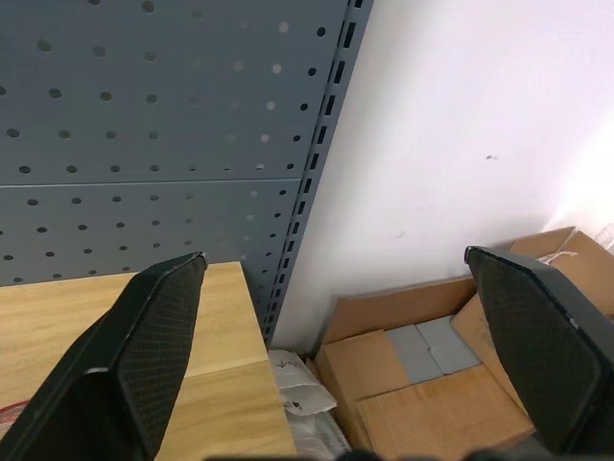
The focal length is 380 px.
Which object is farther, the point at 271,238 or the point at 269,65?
the point at 271,238

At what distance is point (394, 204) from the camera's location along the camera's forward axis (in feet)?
1.773

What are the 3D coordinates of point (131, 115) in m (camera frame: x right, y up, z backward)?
(-0.113, 0.077, -0.250)

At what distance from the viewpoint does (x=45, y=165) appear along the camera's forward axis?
0.843 ft

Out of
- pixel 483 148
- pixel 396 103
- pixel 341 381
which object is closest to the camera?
pixel 396 103

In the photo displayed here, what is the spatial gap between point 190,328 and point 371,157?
0.382m

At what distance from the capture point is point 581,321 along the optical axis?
6.5 centimetres

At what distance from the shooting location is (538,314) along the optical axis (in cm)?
7.3

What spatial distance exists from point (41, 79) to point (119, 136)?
0.177ft

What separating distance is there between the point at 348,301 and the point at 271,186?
0.404m

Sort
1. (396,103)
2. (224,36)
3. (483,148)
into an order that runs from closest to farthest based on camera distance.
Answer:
1. (224,36)
2. (396,103)
3. (483,148)

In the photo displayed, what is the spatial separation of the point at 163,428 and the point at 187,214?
0.909 ft

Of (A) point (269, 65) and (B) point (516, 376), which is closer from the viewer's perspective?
(B) point (516, 376)

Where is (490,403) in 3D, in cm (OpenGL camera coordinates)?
(37.9, -34.8, -75.6)

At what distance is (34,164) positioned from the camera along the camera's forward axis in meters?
0.254

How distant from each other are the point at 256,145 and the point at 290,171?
4.8 centimetres

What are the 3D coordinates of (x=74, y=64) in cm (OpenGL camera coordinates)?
(-13.2, 9.6, -21.6)

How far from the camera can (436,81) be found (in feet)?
1.295

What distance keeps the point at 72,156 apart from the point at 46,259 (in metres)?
0.114

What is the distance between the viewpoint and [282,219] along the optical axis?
1.273ft

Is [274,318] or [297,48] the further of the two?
[274,318]

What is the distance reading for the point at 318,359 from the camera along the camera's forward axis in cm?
79.4

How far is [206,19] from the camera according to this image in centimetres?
22.0
